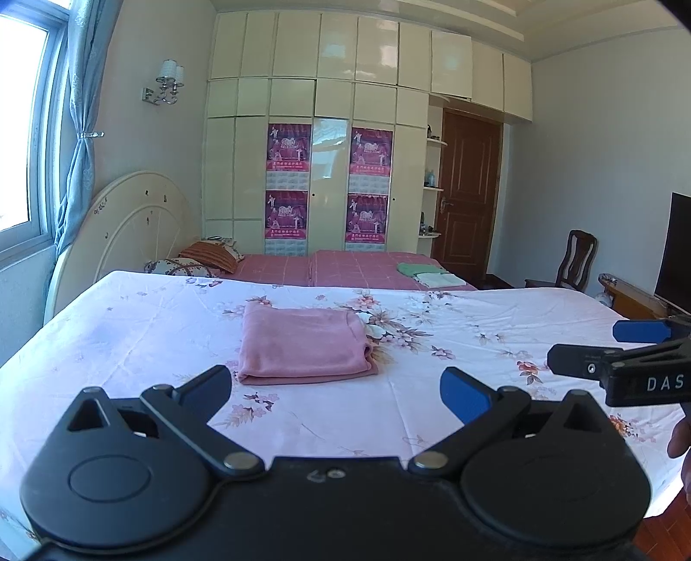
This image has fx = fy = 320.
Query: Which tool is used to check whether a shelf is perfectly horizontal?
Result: A spirit level
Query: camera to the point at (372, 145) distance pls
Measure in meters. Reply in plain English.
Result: From the viewpoint of this photo, the point at (372, 145) is 2.74 meters away.
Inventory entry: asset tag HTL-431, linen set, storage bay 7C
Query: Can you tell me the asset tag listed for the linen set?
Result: The asset tag listed for the linen set is HTL-431.
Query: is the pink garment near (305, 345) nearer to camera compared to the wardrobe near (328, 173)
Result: Yes.
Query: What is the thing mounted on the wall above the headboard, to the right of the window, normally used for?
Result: It is a wall lamp, used to light the room.
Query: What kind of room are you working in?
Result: A bedroom
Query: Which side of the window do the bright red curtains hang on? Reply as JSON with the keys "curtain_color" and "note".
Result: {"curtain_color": "blue", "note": "The curtain by the window is light blue, not bright red."}
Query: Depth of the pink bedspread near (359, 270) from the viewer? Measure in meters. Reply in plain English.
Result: From where the picture was taken, the pink bedspread near (359, 270) is about 2.08 meters away.
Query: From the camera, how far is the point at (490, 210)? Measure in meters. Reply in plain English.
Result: From where the picture was taken, the point at (490, 210) is about 3.55 meters away.
